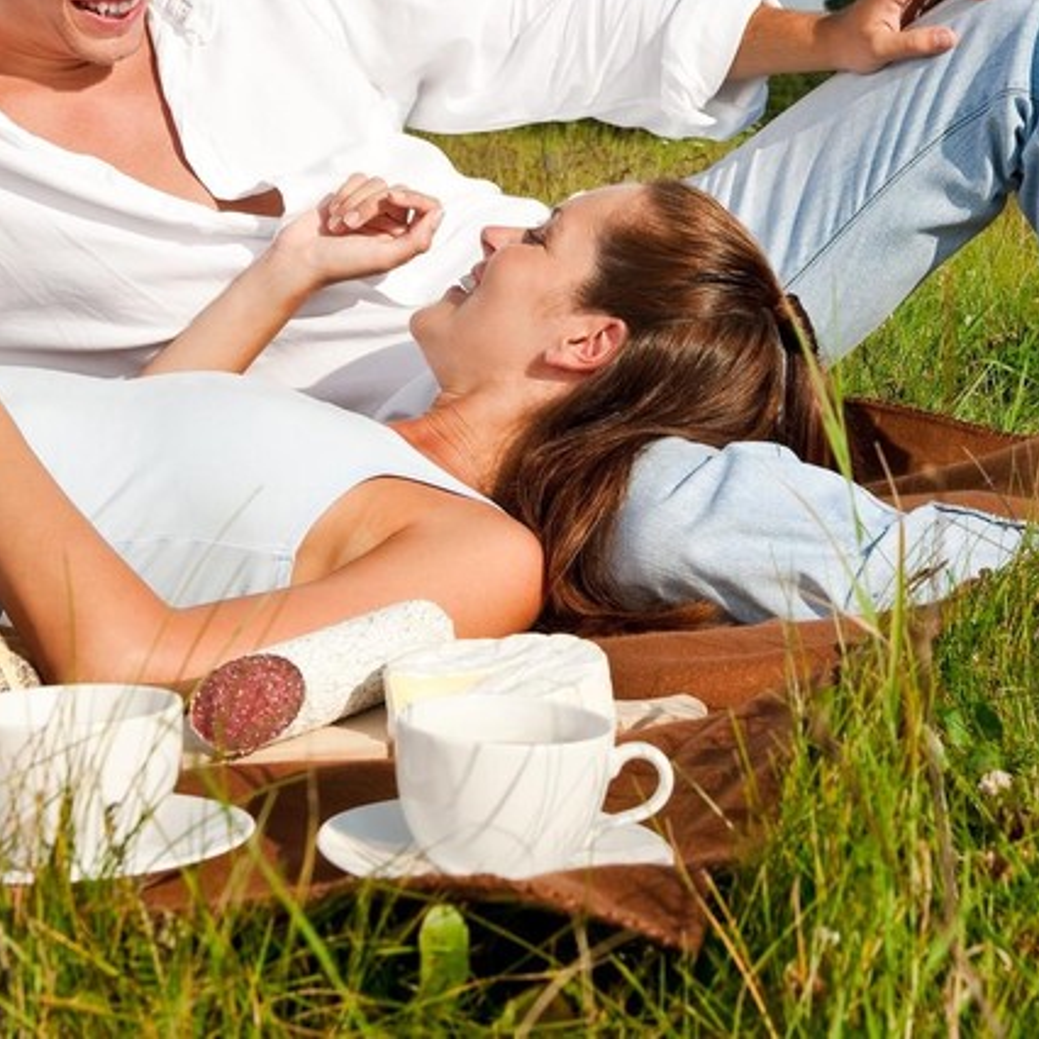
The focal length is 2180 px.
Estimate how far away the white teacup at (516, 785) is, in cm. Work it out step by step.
Opposite edges: (397, 785), (675, 785)
Real span: about 27.5 cm
Span in the image = 675 - 397 = 278 px
Distance from the camera = focal length * real span / span in the image = 2180 * 27.5 / 278 = 215.6 cm
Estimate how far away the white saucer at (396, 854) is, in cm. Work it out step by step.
Opposite edges: (316, 838), (668, 841)
Real span: about 36.0 cm
Span in the image = sqrt((668 - 316)^2 + (841 - 838)^2) = 352 px
Distance from the camera = focal length * real span / span in the image = 2180 * 36.0 / 352 = 223.0 cm
